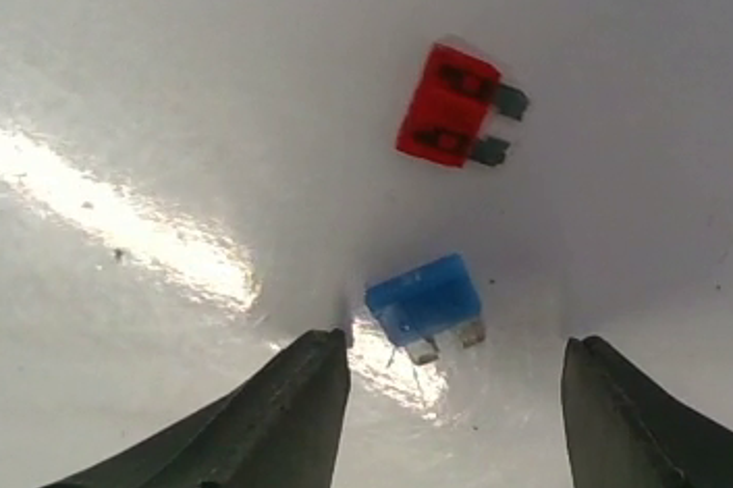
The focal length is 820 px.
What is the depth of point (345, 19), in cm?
13.1
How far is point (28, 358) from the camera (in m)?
0.152
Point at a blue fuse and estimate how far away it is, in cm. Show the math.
Location: (432, 300)
Edges: (385, 330), (476, 294)
Apparent size = √((476 - 385)² + (330 - 294)²) = 98 px
Physical size ≈ 1.8 cm
Depth = focal length · physical size / apparent size = 820 · 1.8 / 98 = 15.1 cm
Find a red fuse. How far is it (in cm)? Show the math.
Location: (459, 86)
Edges: (445, 164), (485, 64)
Apparent size = √((485 - 445)² + (164 - 64)²) = 108 px
Physical size ≈ 1.8 cm
Depth = focal length · physical size / apparent size = 820 · 1.8 / 108 = 13.7 cm
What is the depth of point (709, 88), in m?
0.141
